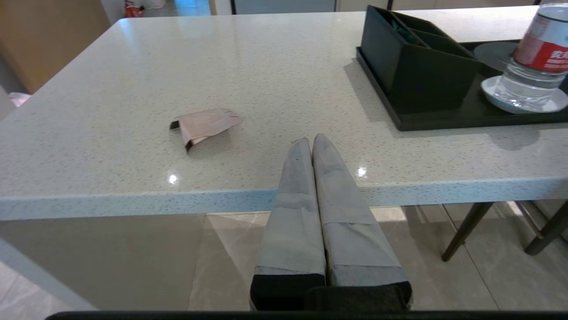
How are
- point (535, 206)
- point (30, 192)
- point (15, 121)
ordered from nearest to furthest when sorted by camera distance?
1. point (30, 192)
2. point (15, 121)
3. point (535, 206)

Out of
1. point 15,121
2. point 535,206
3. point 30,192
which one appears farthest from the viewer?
point 535,206

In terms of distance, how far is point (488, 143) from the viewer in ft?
1.199

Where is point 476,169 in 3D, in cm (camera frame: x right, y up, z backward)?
(22.5, -0.8, -33.4)

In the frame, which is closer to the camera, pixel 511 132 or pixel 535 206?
pixel 511 132

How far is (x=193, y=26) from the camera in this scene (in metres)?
0.674

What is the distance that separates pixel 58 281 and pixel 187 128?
356mm

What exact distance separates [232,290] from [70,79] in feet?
2.875

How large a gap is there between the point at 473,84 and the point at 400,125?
18.5 centimetres

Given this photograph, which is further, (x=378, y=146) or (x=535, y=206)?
(x=535, y=206)

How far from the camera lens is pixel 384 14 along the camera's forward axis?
0.470m

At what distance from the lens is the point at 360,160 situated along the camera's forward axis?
0.346m

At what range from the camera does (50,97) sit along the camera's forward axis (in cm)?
45.1

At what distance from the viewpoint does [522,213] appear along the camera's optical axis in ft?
4.100

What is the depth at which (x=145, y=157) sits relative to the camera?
0.352 metres

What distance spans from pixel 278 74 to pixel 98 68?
328 mm

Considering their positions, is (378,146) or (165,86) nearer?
(378,146)

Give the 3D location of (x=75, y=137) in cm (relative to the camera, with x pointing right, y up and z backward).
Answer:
(-27.7, 3.4, -38.0)

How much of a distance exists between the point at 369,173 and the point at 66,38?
221.3cm

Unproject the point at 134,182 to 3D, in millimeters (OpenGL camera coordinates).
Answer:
(-167, -22, -322)

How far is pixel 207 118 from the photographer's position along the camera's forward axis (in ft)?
1.226

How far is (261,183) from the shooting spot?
320 mm

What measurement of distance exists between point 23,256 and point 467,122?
638mm
